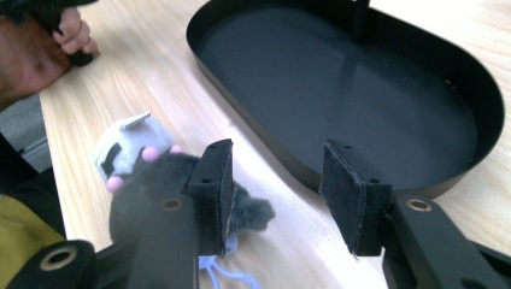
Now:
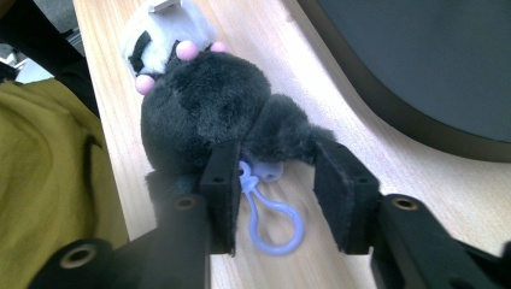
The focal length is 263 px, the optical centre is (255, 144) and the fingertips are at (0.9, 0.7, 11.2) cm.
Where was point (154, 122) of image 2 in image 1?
[124, 213]
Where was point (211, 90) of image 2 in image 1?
[171, 181]
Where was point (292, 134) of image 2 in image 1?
[237, 206]
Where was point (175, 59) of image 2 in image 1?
[141, 161]
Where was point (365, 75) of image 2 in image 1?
[289, 155]
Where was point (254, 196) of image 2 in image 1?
[214, 269]
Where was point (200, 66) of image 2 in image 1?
[162, 164]
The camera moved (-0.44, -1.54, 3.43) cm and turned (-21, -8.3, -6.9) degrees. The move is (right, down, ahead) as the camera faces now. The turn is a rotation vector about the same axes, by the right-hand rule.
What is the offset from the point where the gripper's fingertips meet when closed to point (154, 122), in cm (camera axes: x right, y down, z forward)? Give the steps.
Same point in image 1: (124, 213)
Lens distortion: small, but there's too little parallax to triangulate reliably
Depth by eye ≈ 12.6 cm
Right of the camera = (x - centre x) · depth / focal length = (154 - 255) · 12.6 / 263 = -4.8 cm
Down from the camera = (y - centre y) · depth / focal length = (122 - 144) · 12.6 / 263 = -1.1 cm
From the fingertips = (right, down, depth) - fingertips = (-4.8, -1.1, 12.6) - (0.9, 0.7, 11.2) = (-5.7, -1.8, 1.4) cm
Would the fingertips close on that exact spot? no
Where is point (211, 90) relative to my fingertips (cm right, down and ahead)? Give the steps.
Same point in image 1: (171, 181)
Lens distortion: small
Corrected for the turn = (171, 181) rotated by (21, 8.3, 6.9) degrees = (212, 76)
Disparity in y = 76 - 90 = -14 px
Pixels from centre = 76 - 144 = -68 px
Depth = (focal length · move down - pixels from centre · move ahead) / disparity = (263 · (-1.54) - (-68) · 3.43) / (-14) = (-405.02 - (-233.24)) / (-14) = -171.78 / (-14) = 12.3 cm
Right of the camera = (x - centre x) · depth / focal length = (211 - 255) · 12.3 / 263 = -2.1 cm
Down from the camera = (y - centre y) · depth / focal length = (90 - 144) · 12.3 / 263 = -2.5 cm
From the fingertips = (right, down, depth) - fingertips = (-2.1, -2.5, 12.3) - (0.9, 0.7, 11.2) = (-3.0, -3.2, 1.1) cm
Would the fingertips close on that exact spot? no
